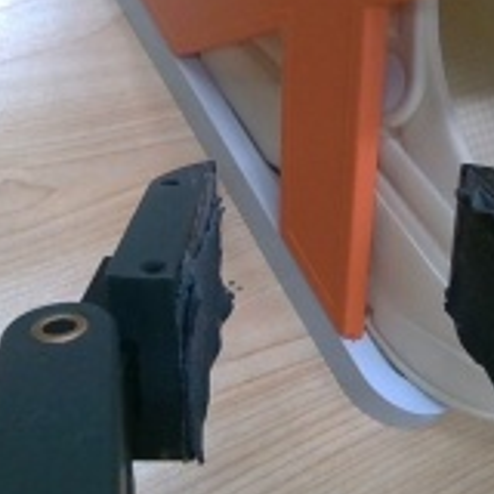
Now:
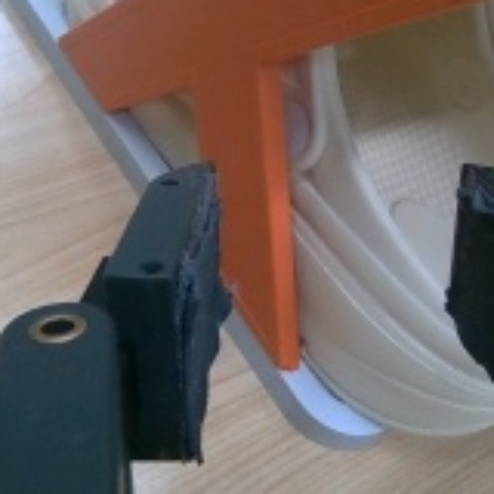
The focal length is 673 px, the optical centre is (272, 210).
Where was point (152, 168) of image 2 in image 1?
[223, 120]
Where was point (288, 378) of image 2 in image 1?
[351, 347]
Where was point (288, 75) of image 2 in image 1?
[390, 23]
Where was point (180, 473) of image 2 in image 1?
[232, 434]
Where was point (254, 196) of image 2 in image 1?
[340, 148]
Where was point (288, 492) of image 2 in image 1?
[341, 465]
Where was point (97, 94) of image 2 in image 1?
[169, 36]
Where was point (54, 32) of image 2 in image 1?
out of view
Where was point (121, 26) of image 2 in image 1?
out of view
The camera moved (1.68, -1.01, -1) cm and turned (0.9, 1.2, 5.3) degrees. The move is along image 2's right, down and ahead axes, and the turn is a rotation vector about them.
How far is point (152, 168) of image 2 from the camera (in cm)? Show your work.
Same point in image 1: (223, 120)
Lens distortion: small
Corrected for the turn = (223, 120) rotated by (-0.9, -1.2, -5.3) degrees = (201, 136)
Disparity in x = 201 − 152 = 49 px
Pixels from centre = 201 − 272 = -71 px
Depth = (focal length × move right − pixels from centre × move ahead) / disparity = (673 × 1.68 − (-71) × (-1)) / 49 = (1130.64 − 71) / 49 = 1059.64 / 49 = 21.6 cm
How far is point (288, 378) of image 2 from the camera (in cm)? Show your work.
Same point in image 1: (351, 347)
Lens distortion: small
Corrected for the turn = (351, 347) rotated by (-0.9, -1.2, -5.3) degrees = (350, 350)
Disparity in x = 350 − 288 = 62 px
Pixels from centre = 350 − 272 = 78 px
Depth = (focal length × move right − pixels from centre × move ahead) / disparity = (673 × 1.68 − 78 × (-1)) / 62 = (1130.64 − (-78)) / 62 = 1208.64 / 62 = 19.5 cm
